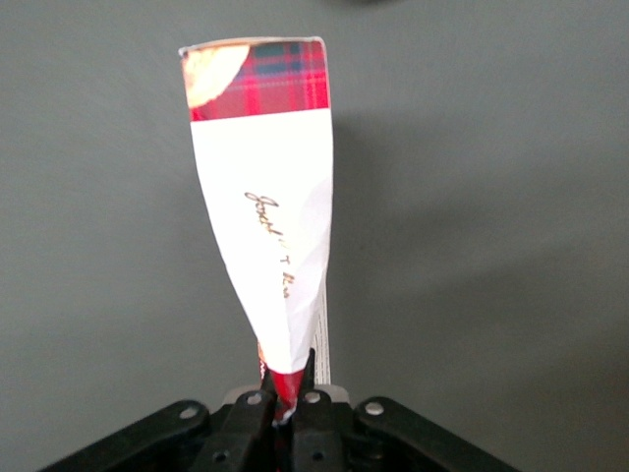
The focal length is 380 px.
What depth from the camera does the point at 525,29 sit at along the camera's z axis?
0.231m

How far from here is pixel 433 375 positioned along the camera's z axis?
0.285m

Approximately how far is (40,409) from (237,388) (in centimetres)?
15.9

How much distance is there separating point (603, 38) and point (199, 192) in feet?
0.890

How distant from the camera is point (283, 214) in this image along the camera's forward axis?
0.103 metres

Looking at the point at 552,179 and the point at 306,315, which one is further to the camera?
the point at 552,179

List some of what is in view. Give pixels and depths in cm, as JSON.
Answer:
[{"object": "red cookie box", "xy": [270, 226], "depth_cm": 10.4}]

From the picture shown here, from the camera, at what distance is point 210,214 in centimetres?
10.9

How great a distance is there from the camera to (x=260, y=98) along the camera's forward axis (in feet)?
0.318

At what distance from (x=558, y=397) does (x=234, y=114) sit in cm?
31.7

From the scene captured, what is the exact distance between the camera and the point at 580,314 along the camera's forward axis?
0.272m

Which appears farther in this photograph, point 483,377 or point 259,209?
point 483,377

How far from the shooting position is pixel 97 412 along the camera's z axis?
299 mm

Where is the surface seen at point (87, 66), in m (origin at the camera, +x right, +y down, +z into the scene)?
(-0.146, -0.111, 0.241)

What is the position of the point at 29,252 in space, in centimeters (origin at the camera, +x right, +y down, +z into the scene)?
(-20.5, 0.8, 27.0)

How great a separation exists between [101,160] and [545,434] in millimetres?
383

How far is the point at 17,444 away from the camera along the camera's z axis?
1.007 ft

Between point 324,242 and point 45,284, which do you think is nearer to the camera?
point 324,242
